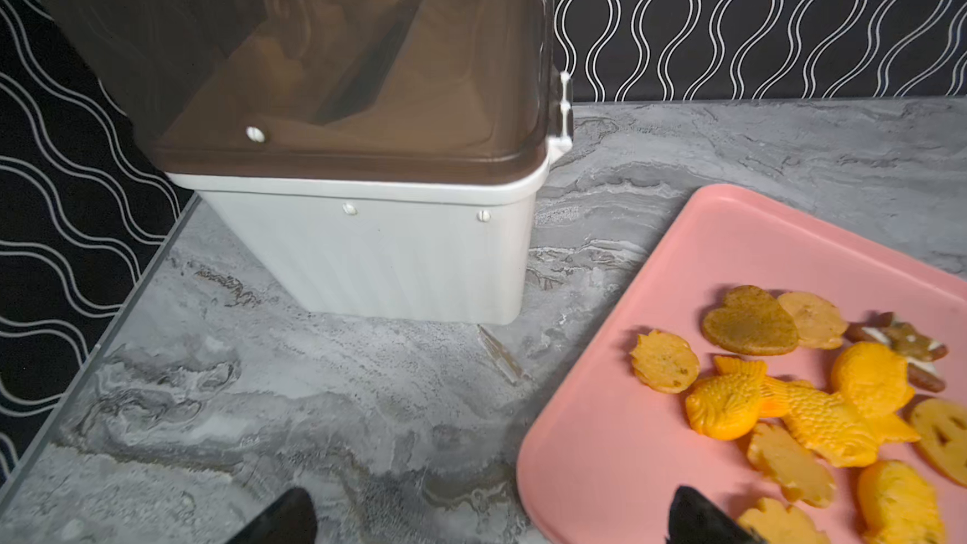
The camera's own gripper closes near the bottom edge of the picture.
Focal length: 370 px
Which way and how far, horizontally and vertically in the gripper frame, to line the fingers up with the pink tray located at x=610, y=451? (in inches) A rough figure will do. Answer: It's 3 inches to the right and 3 inches down in the gripper's frame.
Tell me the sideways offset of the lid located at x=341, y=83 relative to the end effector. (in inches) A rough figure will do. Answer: Estimate: 2 inches to the left.
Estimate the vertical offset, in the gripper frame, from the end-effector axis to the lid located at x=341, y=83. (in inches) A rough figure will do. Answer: In gripper coordinates, the vertical correction needed to align with the lid located at x=341, y=83 is 4 inches up.
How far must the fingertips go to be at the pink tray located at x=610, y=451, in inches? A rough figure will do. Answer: I'd put it at 6 inches.
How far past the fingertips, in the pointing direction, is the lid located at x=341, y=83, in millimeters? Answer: It's 88 millimeters.
